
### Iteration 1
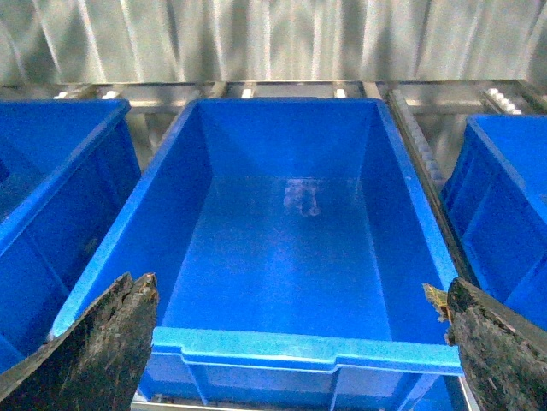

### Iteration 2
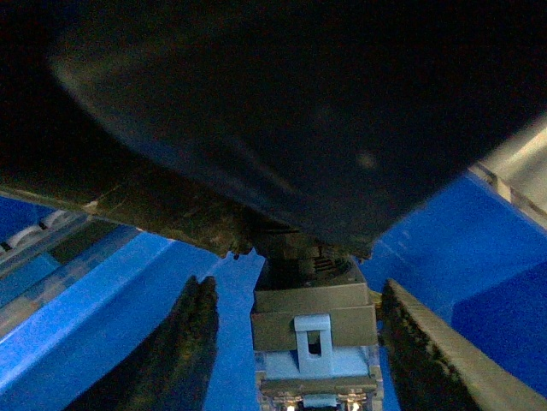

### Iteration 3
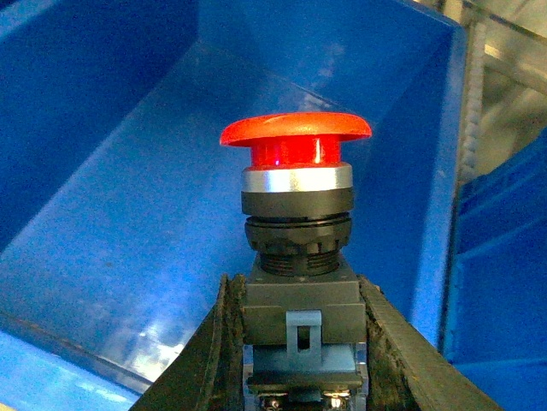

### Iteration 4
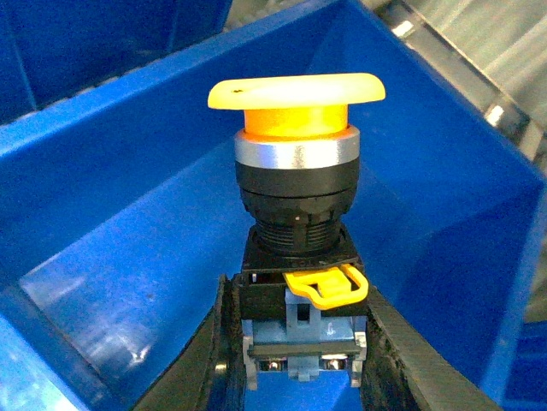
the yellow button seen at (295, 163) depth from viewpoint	2.8 inches
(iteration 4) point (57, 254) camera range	11.9 inches
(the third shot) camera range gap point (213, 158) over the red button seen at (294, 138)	13.1 inches
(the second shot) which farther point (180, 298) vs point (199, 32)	Point (180, 298)
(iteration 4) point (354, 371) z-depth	3.3 inches
